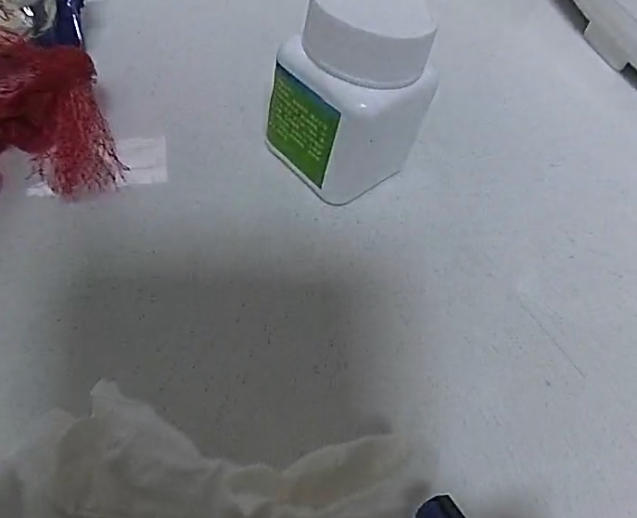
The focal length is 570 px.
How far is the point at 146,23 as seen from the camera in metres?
0.24

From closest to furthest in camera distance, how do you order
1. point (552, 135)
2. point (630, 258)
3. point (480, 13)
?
1. point (630, 258)
2. point (552, 135)
3. point (480, 13)

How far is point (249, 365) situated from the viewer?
0.524 ft

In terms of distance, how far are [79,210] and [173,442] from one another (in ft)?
0.28

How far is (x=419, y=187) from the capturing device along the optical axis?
0.21 meters

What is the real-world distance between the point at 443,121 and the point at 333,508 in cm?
16.0

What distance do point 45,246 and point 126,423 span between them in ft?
0.21

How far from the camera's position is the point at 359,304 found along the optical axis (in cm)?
17.7

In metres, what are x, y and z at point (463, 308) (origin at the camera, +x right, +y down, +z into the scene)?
(0.048, 0.015, 0.184)

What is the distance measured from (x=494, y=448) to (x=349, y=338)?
56mm

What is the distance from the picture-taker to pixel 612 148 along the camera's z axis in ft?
0.83

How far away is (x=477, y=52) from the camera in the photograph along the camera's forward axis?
268 mm

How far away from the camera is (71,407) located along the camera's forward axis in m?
0.14

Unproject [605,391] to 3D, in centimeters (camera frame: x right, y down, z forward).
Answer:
(10.3, 4.1, 18.0)

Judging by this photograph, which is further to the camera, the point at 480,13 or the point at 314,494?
the point at 480,13

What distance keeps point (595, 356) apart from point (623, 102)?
0.558ft

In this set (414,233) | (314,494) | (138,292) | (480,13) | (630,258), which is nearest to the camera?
(314,494)

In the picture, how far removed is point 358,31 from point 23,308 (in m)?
0.12

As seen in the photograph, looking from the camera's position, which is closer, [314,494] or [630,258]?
[314,494]

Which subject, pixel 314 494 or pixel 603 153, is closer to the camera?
pixel 314 494

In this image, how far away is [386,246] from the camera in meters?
0.19

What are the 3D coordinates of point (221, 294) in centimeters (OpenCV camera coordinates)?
(-2.9, 1.1, 17.0)

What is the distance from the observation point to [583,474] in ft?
0.53
